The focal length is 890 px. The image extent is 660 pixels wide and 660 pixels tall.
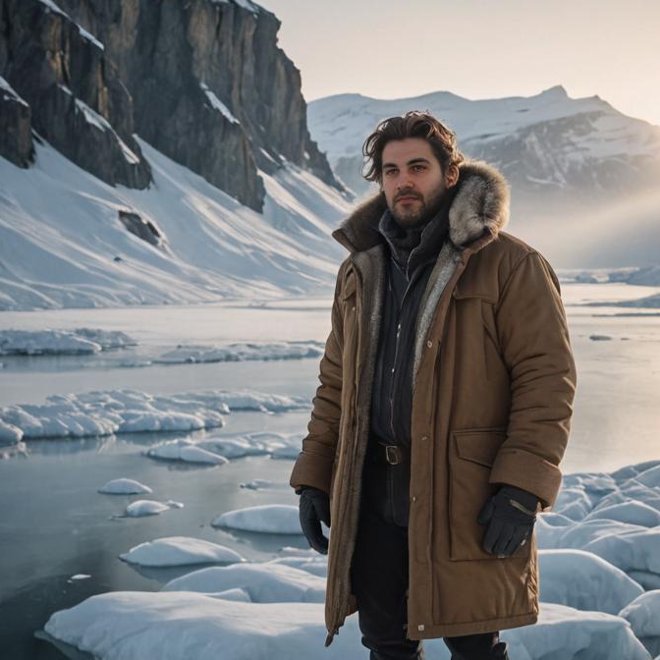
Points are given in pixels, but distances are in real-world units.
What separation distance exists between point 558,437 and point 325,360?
0.87 meters

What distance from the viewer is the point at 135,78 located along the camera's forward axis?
77.2 m

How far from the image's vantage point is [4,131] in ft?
173

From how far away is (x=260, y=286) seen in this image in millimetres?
58603

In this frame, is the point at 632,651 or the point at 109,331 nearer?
the point at 632,651

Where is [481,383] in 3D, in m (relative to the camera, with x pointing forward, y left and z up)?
(2.41, -0.42, -0.15)

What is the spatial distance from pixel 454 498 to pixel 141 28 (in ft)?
269

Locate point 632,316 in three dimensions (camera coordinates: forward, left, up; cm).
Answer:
(4386, -1522, 68)

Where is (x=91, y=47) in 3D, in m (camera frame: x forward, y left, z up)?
(63.32, 16.13, 19.17)

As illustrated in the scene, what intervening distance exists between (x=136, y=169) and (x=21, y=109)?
38.2ft

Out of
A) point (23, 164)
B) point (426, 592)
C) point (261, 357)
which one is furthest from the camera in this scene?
point (23, 164)

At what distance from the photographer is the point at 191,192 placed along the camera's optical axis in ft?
233

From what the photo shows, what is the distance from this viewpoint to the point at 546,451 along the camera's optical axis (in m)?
2.30

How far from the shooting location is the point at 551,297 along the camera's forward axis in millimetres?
2426

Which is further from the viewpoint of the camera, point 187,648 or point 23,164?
point 23,164

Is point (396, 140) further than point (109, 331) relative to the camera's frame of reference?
No

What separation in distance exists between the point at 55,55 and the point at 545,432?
2449 inches

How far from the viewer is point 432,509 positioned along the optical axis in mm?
2363

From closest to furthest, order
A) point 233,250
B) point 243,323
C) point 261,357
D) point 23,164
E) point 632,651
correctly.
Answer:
point 632,651, point 261,357, point 243,323, point 23,164, point 233,250

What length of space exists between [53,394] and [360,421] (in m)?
14.8

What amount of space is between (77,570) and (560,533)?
4.13 metres

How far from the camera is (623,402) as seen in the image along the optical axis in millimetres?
16953

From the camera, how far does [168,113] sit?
257ft
